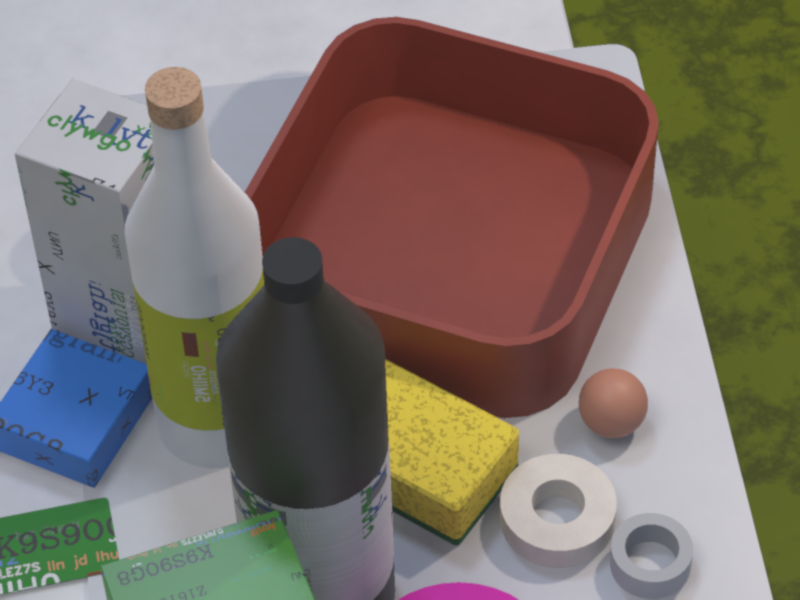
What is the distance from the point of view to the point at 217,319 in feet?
4.69

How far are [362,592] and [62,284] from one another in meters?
0.28

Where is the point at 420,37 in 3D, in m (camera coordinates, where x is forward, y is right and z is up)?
(1.677, 0.014, 0.176)

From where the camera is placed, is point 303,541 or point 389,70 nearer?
point 303,541

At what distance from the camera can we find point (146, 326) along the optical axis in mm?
1455

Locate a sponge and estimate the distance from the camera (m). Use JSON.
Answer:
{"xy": [444, 456], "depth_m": 1.495}

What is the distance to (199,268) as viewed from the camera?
1.39 metres

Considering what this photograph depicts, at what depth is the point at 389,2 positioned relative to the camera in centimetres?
179.2

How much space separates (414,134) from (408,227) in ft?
0.27

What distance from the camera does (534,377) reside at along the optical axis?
1.53 metres

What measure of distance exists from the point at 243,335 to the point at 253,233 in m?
0.15

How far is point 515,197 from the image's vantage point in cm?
166.9

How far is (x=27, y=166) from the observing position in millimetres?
1457

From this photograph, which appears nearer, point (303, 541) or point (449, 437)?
point (303, 541)

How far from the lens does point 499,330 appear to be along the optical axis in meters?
1.60

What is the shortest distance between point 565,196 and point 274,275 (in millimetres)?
469

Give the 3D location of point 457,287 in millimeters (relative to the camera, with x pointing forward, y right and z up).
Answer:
(1623, 37, 8)

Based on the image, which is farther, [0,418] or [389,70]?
[389,70]
